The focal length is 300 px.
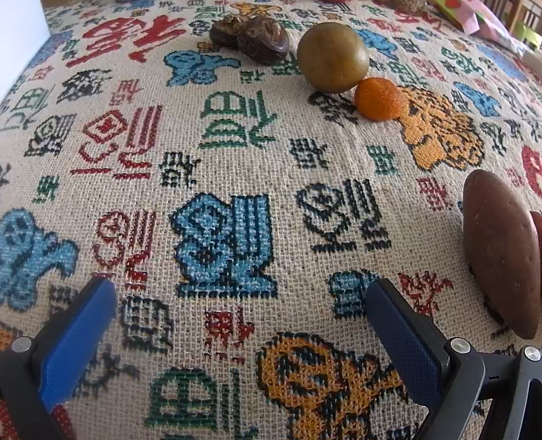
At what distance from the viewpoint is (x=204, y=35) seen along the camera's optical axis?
0.759 ft

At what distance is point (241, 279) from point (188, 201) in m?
0.045

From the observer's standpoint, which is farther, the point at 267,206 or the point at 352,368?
the point at 267,206

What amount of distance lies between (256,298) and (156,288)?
39 mm

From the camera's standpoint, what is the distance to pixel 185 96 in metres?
0.177

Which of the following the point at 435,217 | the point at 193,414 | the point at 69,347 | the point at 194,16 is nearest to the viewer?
the point at 69,347

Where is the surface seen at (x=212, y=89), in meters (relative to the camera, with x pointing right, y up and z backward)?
(-0.038, 0.086, -0.183)

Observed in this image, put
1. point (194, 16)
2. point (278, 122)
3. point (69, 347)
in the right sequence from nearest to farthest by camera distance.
1. point (69, 347)
2. point (278, 122)
3. point (194, 16)

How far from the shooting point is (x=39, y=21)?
0.663 ft

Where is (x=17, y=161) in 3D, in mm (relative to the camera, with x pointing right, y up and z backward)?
(-159, 34, -138)

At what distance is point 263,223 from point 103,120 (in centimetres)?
12.4

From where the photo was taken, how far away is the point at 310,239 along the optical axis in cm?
13.0

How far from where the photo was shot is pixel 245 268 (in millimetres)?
120

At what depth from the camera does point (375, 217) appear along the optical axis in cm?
13.7

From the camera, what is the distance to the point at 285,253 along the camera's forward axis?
0.408 feet

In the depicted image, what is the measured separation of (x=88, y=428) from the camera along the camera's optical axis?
7.6cm

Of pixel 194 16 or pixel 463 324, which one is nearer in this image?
pixel 463 324

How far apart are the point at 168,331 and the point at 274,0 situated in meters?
0.375

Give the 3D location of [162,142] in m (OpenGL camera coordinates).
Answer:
(-0.059, 0.042, -0.153)

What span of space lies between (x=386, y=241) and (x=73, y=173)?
0.163 meters

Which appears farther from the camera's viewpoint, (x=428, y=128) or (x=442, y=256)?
(x=428, y=128)

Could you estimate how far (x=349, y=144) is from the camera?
16.0 cm

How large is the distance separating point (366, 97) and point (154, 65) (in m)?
0.158
